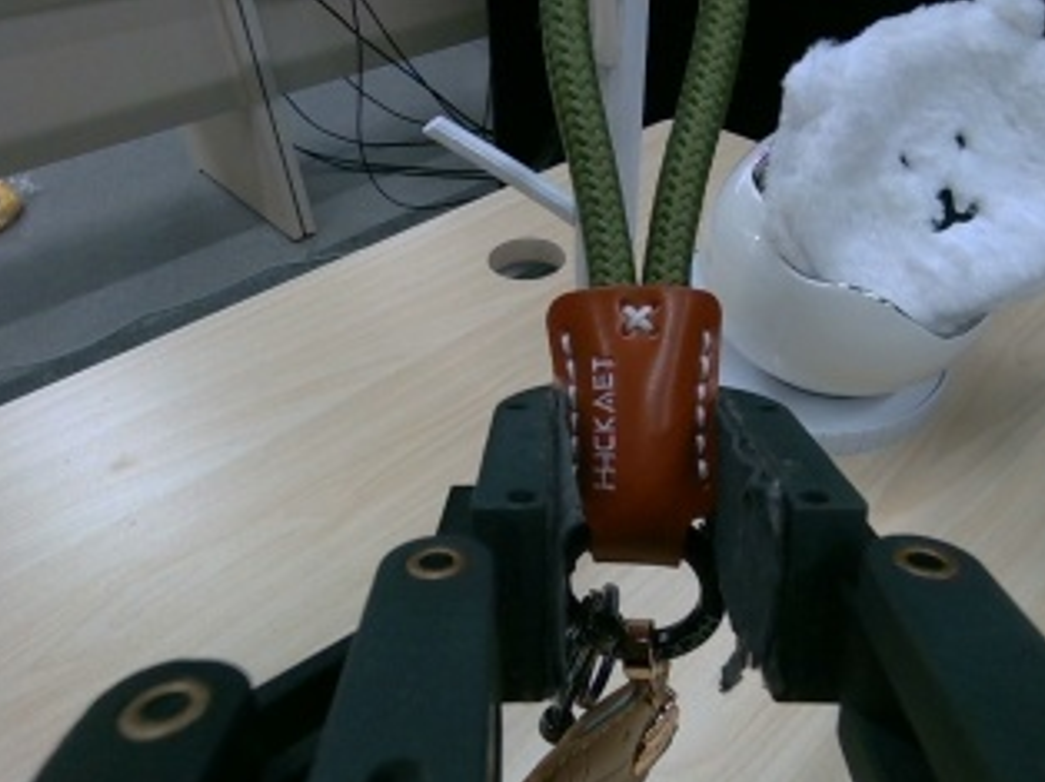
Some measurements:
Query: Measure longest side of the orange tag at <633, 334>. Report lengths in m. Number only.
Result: 0.036
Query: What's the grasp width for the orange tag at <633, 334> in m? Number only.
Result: 0.019
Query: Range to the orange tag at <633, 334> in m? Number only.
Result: 0.095
